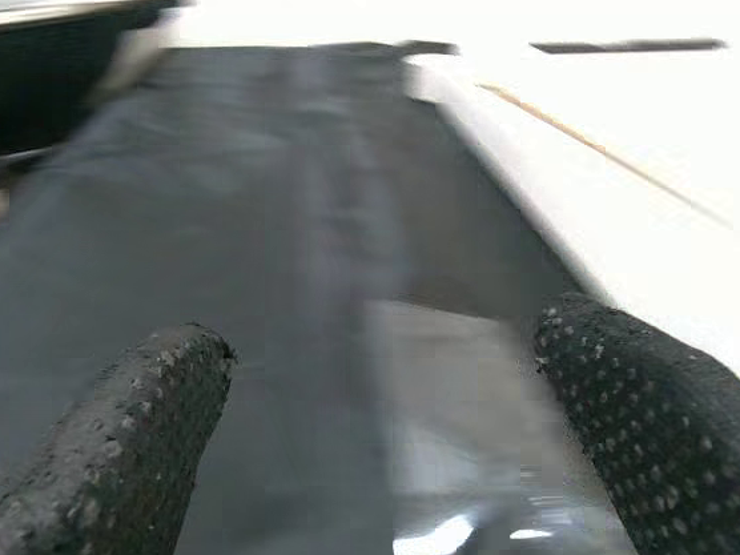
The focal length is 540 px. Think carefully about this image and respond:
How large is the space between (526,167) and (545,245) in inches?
2.50

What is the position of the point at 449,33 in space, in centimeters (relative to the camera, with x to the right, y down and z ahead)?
(11.1, -34.3, 77.6)

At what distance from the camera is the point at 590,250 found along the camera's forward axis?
0.270 m

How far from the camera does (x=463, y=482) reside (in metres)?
0.180

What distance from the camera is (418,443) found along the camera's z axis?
0.629 feet

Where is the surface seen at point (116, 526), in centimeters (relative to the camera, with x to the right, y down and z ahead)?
(-2.9, 2.8, 5.9)

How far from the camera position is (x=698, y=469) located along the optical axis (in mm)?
65

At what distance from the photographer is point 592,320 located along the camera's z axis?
0.091m

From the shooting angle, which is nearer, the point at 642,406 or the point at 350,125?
the point at 642,406

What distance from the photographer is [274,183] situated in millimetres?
360

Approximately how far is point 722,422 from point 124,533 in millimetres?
70

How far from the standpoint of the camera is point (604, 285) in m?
0.254

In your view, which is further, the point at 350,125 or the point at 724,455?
the point at 350,125

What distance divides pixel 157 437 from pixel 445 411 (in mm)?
150

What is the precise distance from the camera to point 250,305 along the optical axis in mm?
252

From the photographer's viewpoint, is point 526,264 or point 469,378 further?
point 526,264

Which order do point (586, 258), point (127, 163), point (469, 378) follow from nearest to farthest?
point (469, 378)
point (586, 258)
point (127, 163)

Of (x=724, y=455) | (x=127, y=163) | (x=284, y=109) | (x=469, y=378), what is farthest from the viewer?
(x=284, y=109)

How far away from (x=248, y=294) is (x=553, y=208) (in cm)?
17.6

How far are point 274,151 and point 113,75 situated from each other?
212 millimetres

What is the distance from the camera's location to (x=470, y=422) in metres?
0.201

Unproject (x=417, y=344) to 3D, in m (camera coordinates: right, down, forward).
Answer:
(0.020, 0.029, 0.236)

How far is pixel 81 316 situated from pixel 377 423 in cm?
14.5
